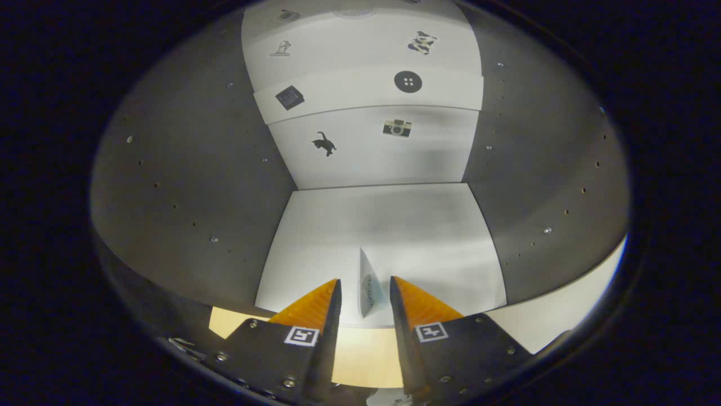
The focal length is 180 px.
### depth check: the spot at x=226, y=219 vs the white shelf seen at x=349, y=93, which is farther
white shelf seen at x=349, y=93

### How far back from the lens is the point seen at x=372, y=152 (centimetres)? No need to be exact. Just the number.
29

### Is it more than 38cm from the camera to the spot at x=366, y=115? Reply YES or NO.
NO.

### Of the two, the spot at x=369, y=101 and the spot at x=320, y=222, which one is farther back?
spot at x=320, y=222

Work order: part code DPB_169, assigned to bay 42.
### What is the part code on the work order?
The part code is DPB_169.

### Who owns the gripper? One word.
Unknown

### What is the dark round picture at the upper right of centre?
A four-hole button

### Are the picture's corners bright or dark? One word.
Dark

